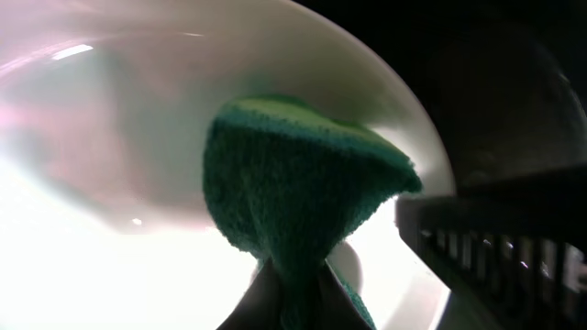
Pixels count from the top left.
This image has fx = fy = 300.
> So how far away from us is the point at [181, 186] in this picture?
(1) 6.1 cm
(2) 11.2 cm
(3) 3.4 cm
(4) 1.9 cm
2
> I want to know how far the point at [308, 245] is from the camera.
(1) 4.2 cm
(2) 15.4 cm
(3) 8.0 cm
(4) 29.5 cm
3
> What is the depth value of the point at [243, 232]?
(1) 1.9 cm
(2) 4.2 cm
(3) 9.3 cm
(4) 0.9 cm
3
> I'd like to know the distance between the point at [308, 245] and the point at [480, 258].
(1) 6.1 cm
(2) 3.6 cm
1
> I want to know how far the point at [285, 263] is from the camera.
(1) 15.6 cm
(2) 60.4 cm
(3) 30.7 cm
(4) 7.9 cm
4
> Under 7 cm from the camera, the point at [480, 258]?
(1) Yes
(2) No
2
